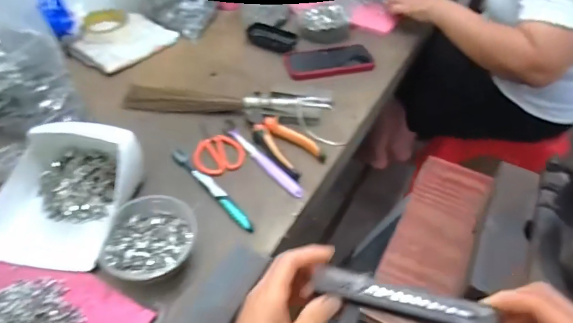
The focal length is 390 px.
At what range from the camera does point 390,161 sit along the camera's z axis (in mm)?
1275

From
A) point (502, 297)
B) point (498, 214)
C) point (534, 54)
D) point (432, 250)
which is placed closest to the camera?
point (502, 297)

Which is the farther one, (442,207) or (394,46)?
(394,46)

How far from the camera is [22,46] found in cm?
56.0

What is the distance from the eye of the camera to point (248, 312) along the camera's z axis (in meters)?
0.323

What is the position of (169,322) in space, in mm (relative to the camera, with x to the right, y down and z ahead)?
(-125, 172, 421)

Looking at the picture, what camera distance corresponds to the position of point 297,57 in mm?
777

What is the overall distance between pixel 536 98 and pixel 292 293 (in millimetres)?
768

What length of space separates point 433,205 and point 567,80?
1.521 ft

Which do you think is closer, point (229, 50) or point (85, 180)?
point (85, 180)

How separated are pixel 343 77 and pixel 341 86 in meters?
0.035

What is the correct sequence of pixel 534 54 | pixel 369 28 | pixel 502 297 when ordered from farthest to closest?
pixel 369 28
pixel 534 54
pixel 502 297

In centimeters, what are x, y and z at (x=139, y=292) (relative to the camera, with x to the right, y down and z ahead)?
(-16.3, 14.5, 43.7)

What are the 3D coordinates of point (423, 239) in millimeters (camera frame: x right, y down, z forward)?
(187, 107, 534)

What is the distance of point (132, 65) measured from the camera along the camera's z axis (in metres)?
0.744

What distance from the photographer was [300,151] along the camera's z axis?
0.591 metres

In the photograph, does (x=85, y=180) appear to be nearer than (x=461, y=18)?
Yes

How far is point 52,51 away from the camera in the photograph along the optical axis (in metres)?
0.602

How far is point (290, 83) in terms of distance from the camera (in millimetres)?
716

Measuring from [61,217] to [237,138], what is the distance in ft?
0.848

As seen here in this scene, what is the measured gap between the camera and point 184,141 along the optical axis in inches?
23.58

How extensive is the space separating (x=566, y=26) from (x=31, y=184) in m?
0.875

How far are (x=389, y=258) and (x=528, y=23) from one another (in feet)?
1.713
